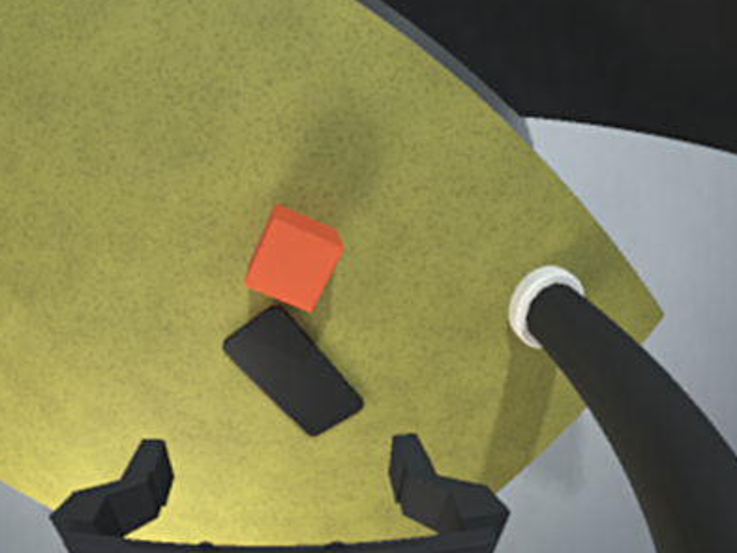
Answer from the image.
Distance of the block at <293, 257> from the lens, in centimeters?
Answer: 33.5 centimeters
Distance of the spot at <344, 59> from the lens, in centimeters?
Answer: 34.1 centimeters
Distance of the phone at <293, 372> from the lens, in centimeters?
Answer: 43.2 centimeters
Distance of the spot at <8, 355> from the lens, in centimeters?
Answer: 37.3 centimeters
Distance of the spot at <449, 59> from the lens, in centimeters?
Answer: 111.7 centimeters
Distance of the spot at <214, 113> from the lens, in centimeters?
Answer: 33.8 centimeters
